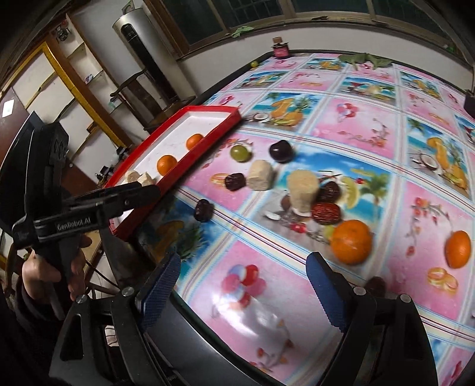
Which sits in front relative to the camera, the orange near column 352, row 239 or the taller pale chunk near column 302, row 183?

The orange

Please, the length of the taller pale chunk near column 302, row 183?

4.3 cm

